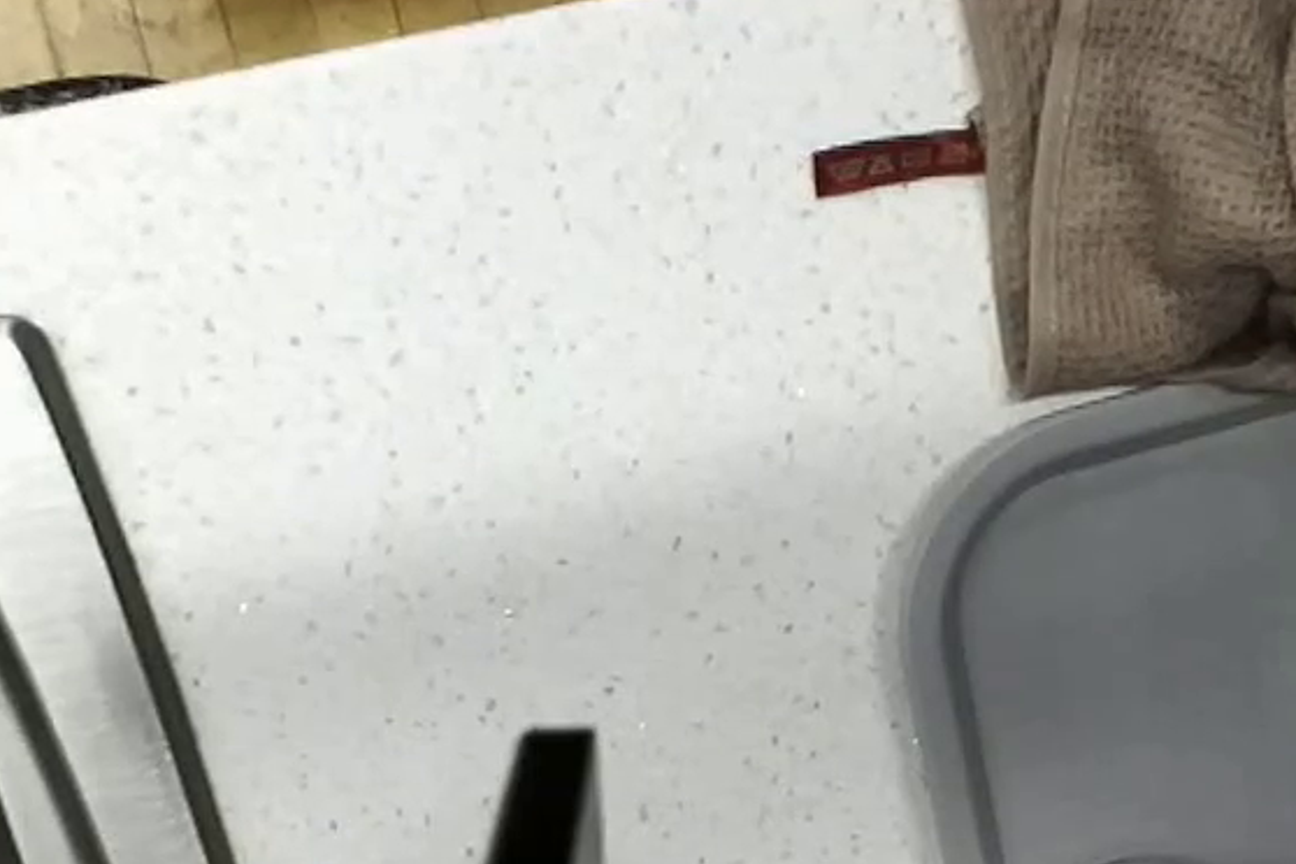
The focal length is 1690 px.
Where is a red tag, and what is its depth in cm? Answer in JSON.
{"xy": [895, 163], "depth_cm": 43.4}
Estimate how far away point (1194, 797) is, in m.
0.496
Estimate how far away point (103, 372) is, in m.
0.407
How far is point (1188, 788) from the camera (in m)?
0.494
